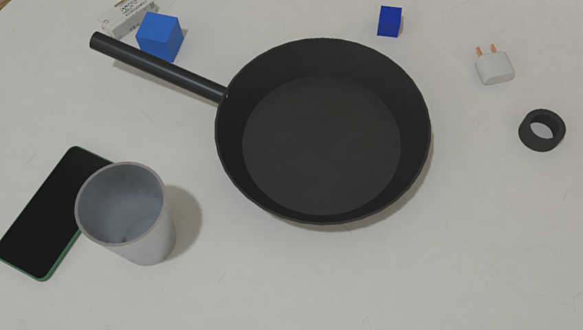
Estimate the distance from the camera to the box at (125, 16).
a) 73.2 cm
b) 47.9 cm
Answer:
a
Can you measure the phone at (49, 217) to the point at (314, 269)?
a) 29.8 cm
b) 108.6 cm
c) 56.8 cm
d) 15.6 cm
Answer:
a
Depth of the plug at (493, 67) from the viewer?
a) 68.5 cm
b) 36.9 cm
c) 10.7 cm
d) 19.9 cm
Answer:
a
